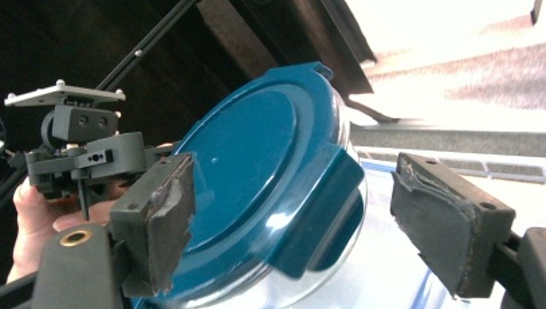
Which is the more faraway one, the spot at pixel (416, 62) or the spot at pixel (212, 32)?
The spot at pixel (416, 62)
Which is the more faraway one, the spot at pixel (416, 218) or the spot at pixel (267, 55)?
The spot at pixel (267, 55)
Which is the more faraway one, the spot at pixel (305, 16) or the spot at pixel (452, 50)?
The spot at pixel (452, 50)
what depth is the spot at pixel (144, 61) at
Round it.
1.2 meters
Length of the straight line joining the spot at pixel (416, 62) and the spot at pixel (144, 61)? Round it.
1.4 meters
